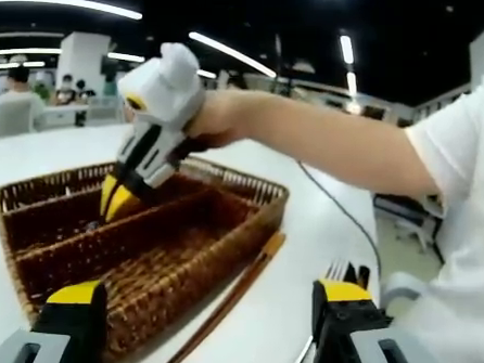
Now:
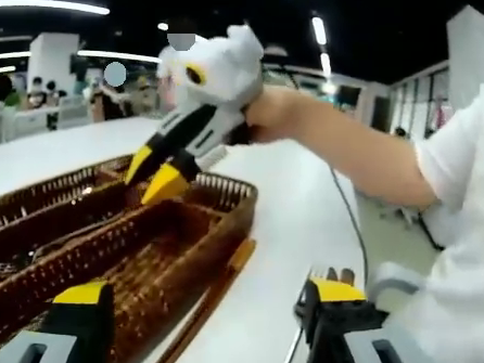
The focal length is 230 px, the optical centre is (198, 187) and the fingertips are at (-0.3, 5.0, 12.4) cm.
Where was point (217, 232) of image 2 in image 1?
[251, 224]
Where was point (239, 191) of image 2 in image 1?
[271, 191]
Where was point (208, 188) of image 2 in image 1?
[243, 186]
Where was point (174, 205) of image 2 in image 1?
[215, 196]
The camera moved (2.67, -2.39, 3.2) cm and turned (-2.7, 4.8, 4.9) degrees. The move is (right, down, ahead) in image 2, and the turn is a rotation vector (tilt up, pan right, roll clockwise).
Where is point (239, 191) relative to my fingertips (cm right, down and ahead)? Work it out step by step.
In image 1: (271, 191)
Lens distortion: small
With the camera's turn undone = (271, 191) rotated by (2.7, -4.8, -4.9) degrees = (250, 175)
Parallax in y = 175 - 191 = -16 px
Pixels from centre = 175 - 187 = -12 px
Depth = (focal length × move down - pixels from centre × move ahead) / parallax = (230 × (-2.39) - (-12) × 3.2) / (-16) = (-549.7 - (-38.4)) / (-16) = -511.3 / (-16) = 32.0 cm
Right of the camera = (x - centre x) × depth / focal length = (239 - 198) × 32.0 / 230 = 5.7 cm
Down from the camera = (y - centre y) × depth / focal length = (191 - 187) × 32.0 / 230 = 0.6 cm
Offset = (right, down, depth) - fingertips = (5.7, 0.6, 32.0) - (-0.3, 5.0, 12.4) = (6.0, -4.4, 19.6) cm
Between the fingers? no
